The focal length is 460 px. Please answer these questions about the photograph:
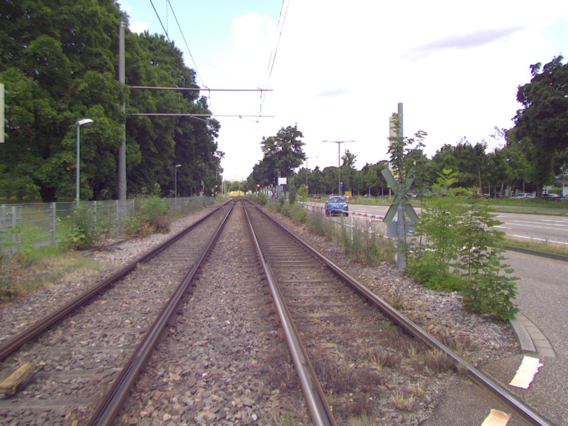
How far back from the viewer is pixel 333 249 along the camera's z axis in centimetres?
1314

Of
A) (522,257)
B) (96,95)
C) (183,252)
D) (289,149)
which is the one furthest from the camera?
(289,149)

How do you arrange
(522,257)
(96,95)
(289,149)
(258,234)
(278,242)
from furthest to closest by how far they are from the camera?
(289,149), (96,95), (258,234), (278,242), (522,257)

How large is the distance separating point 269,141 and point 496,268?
64.5 metres

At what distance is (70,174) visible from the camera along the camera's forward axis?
21095 millimetres

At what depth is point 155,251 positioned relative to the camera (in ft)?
42.6

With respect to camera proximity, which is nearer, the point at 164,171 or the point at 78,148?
the point at 78,148

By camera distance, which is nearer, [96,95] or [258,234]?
[258,234]

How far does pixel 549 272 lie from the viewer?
375 inches

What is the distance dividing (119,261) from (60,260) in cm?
177

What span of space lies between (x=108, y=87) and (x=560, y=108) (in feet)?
117

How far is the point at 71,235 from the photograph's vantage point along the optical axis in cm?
1176

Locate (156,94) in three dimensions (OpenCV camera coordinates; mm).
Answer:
(-10610, -9460, 36786)

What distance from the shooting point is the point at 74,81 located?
2132 centimetres

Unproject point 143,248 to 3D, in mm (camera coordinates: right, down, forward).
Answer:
(-4393, 1065, 14111)

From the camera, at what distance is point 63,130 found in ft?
71.7

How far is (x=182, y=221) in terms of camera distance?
93.2ft

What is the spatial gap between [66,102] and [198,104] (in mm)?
31093

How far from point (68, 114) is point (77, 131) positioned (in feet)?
9.05

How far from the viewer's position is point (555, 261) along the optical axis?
11.0 metres

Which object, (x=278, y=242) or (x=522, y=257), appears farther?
(x=278, y=242)

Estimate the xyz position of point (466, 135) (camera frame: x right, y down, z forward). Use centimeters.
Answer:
(3138, -1302, 8010)

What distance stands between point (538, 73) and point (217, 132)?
118 feet
